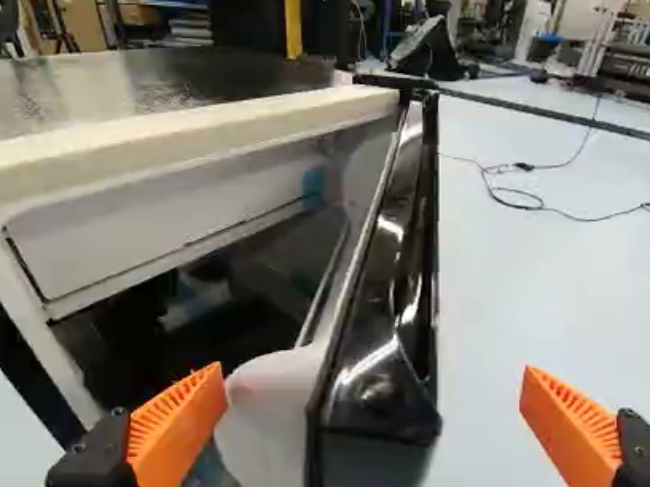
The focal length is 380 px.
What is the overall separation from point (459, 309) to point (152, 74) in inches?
45.87

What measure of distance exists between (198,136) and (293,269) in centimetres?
49.9

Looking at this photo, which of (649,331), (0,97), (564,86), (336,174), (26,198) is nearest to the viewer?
(26,198)

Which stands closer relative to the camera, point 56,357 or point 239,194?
point 56,357

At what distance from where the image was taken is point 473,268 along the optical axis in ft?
5.10

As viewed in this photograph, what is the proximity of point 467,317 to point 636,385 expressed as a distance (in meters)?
0.56

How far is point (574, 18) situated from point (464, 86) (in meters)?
4.89

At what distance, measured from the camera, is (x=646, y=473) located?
0.310ft

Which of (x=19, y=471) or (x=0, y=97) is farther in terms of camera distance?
(x=19, y=471)

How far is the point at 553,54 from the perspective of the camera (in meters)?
6.68

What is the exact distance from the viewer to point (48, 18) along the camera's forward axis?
4098 mm

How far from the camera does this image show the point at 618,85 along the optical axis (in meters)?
4.73

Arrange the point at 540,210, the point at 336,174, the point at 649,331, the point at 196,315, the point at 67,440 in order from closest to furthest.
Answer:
the point at 67,440 < the point at 336,174 < the point at 196,315 < the point at 649,331 < the point at 540,210

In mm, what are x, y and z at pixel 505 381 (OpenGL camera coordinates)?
(537, -411, -1036)

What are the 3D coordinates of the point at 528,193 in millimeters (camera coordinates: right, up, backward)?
(1256, 309, -2261)

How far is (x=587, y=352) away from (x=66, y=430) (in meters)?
1.38

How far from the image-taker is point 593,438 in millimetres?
111

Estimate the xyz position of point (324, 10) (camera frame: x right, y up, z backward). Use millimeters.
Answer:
(20, 2430, -4347)

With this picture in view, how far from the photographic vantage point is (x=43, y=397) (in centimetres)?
26.0

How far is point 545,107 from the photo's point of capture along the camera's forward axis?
4224mm

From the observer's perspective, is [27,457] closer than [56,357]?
No

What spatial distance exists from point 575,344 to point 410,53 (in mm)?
4786

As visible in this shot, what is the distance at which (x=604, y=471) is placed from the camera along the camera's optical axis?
0.10 meters
